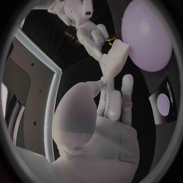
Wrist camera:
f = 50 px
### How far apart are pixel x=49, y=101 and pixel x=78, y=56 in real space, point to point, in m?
1.159

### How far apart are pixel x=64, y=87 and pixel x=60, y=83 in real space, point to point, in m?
0.304

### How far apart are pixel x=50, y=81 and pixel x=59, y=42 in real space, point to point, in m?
0.826

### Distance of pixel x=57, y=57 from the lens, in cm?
111.7

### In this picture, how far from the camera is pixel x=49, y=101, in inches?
41.1

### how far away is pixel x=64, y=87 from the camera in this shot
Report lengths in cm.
117.6

